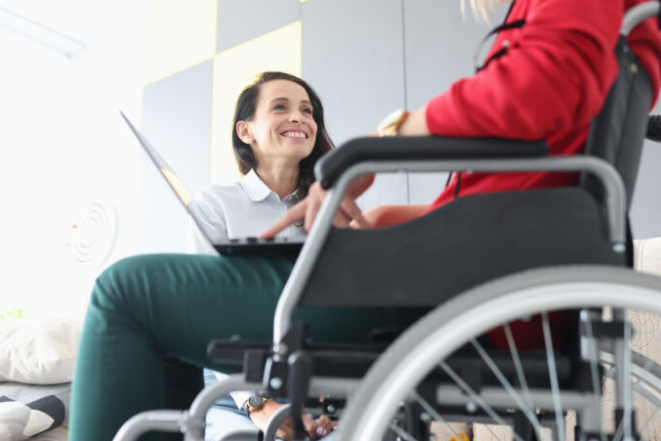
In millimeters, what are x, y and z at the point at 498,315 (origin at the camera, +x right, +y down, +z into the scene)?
(151, 85, 710)

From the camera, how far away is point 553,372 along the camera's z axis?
2.54ft

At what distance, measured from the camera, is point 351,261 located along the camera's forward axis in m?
0.83

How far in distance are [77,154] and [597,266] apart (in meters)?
4.17

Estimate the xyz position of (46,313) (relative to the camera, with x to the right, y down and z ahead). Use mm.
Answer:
(-969, 316, 2616)

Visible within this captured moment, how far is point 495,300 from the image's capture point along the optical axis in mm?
714

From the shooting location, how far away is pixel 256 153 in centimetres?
215

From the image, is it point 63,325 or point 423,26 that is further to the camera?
point 423,26

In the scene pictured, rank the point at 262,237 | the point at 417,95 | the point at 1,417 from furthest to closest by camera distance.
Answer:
the point at 417,95
the point at 1,417
the point at 262,237

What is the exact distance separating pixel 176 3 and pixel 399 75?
1638 millimetres

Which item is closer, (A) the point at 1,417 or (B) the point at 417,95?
(A) the point at 1,417

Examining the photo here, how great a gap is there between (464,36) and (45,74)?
287cm

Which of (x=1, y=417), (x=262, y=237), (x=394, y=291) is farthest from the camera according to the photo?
(x=1, y=417)

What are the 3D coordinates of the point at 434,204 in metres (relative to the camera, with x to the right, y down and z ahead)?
(0.13, -0.02, 1.00)

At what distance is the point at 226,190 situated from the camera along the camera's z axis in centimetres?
199

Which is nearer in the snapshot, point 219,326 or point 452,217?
point 452,217

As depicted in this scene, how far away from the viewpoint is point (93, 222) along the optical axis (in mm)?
4242

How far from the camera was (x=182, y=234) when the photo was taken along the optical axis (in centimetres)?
375

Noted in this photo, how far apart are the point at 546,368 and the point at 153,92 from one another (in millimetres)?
3655

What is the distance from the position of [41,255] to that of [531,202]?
4.10 metres

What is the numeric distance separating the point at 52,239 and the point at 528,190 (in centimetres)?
405

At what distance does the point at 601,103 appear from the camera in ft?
2.77

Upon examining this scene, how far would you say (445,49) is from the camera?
3012 millimetres
